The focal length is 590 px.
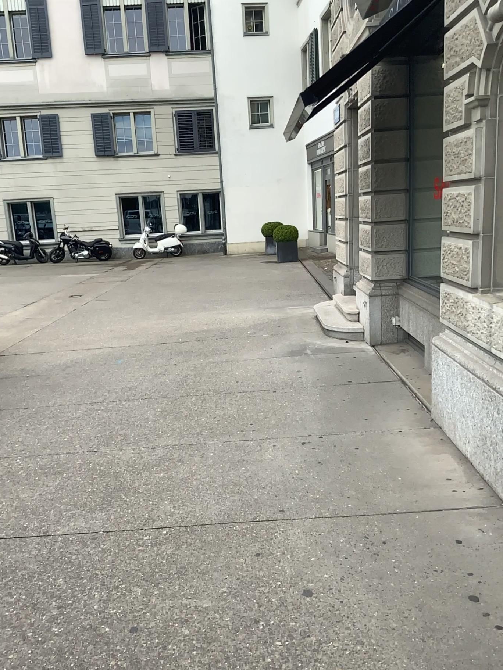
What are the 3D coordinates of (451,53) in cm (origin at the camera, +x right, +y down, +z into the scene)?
(128, -180, 378)

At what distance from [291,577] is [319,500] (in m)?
0.71

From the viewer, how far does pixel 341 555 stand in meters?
2.78

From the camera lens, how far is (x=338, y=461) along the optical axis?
3.77m

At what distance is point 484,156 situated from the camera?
3.34 m

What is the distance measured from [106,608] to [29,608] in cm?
35

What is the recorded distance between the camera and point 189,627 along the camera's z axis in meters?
2.38

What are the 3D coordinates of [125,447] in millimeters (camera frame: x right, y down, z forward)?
(-902, 814, 4237)

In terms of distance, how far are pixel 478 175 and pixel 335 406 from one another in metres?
2.15

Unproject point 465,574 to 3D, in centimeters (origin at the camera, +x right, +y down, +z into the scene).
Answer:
(93, 105, 258)

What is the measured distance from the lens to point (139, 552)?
2.91 meters

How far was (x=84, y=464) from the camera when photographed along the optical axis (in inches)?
157

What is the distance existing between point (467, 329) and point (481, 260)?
42 cm

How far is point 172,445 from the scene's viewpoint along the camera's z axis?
167 inches

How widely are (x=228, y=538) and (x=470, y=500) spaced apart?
1328 millimetres

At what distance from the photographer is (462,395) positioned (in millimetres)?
3693

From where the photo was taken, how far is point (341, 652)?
7.19ft

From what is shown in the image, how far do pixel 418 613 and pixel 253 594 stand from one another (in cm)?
69
